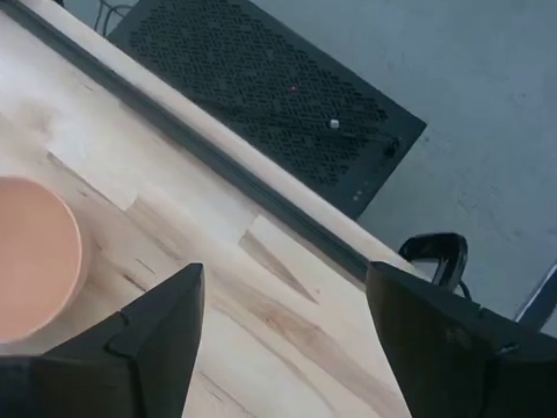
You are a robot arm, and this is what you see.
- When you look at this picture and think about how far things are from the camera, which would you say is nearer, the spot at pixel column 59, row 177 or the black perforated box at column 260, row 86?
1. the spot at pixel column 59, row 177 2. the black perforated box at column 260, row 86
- 1
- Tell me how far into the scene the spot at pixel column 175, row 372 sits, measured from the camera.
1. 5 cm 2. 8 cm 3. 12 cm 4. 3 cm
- 2
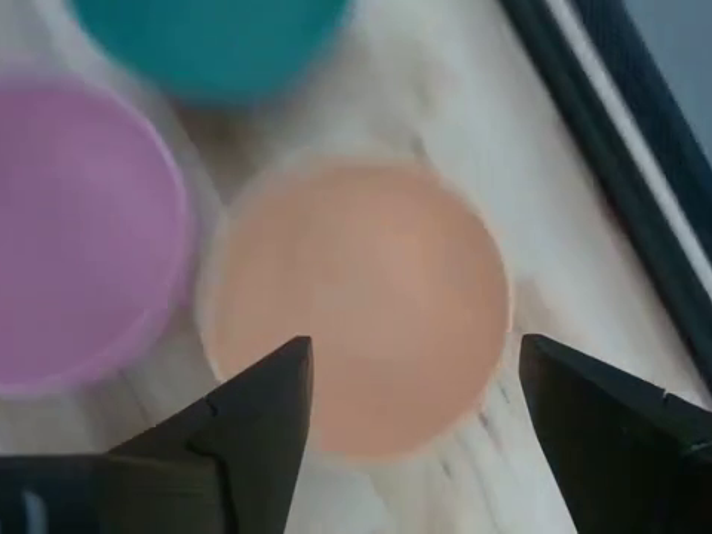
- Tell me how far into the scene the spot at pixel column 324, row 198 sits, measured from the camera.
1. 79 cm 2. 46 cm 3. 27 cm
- 3
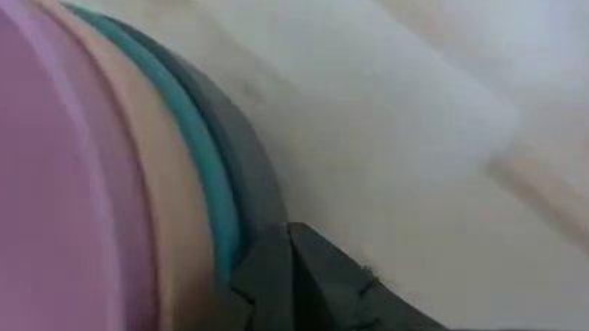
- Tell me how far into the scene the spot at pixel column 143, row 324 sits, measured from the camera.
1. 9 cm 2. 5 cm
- 1
